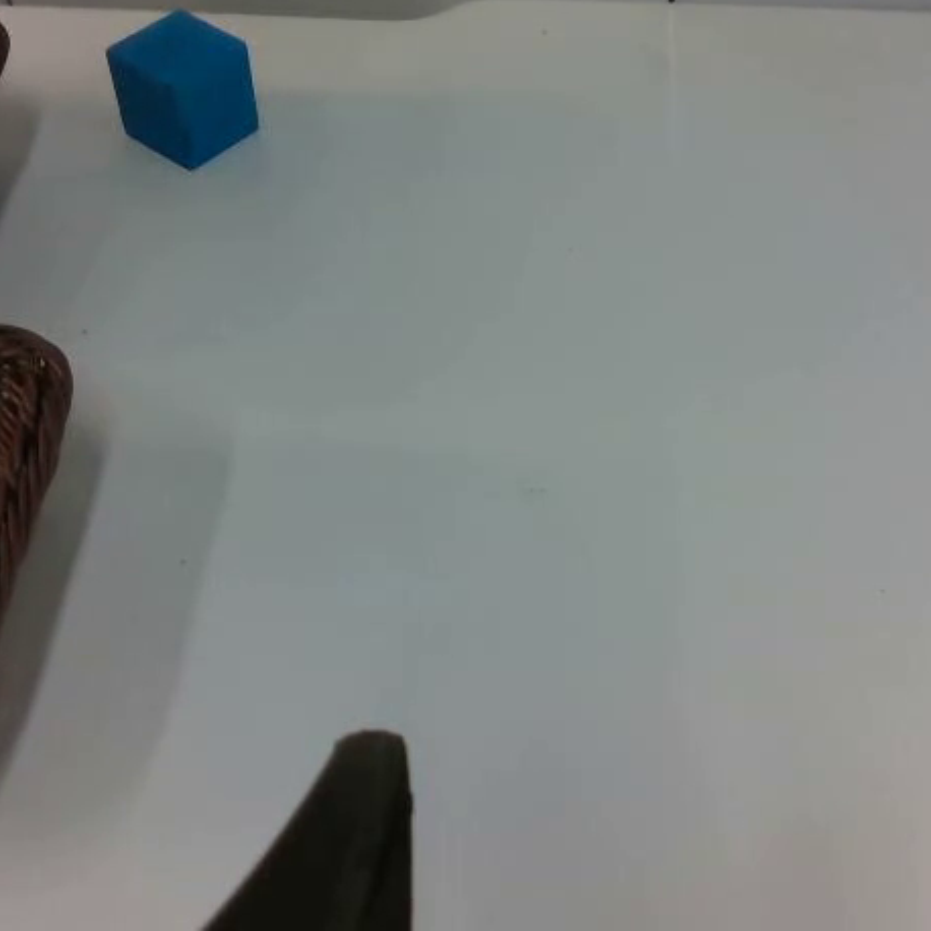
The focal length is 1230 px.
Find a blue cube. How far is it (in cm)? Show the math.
Pixel: (185, 90)
Edge pixels: (123, 123), (249, 54)
Size in the image = √((249 - 123)² + (123 - 54)²) = 144 px
Physical size ≈ 7.5 cm
Distance from the camera = focal length × physical size / size in the image = 1230 × 7.5 / 144 = 64.1 cm
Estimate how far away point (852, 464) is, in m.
0.503
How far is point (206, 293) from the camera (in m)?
0.568
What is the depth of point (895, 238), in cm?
59.5
